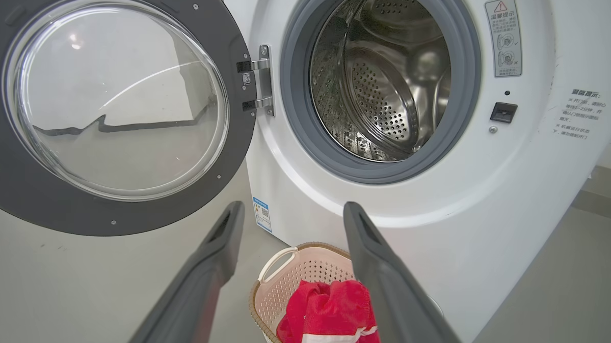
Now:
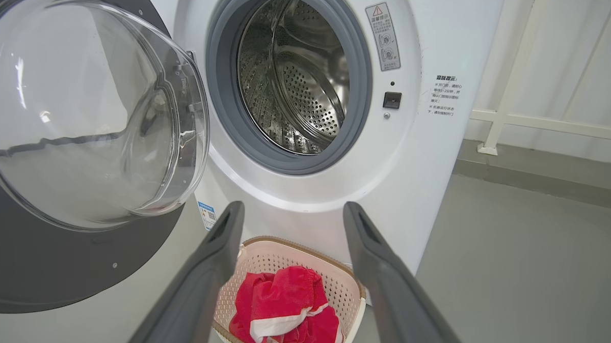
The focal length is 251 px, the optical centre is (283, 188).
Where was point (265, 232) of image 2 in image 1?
[321, 239]
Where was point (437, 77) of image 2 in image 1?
[574, 91]
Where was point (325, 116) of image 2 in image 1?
[394, 119]
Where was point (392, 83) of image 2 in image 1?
[506, 92]
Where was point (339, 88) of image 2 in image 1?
[415, 89]
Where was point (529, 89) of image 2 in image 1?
out of view
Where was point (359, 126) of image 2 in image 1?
[454, 138]
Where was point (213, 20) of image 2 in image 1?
[295, 13]
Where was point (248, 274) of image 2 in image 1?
[302, 281]
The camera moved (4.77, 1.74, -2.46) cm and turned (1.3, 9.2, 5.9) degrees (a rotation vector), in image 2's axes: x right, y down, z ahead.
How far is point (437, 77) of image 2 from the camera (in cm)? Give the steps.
Match in image 1: (574, 91)
Lens distortion: too large to triangulate
Estimated depth ≈ 29.7 cm
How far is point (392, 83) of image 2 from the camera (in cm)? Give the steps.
Match in image 1: (506, 92)
Lens distortion: too large to triangulate
Estimated depth ≈ 34.3 cm
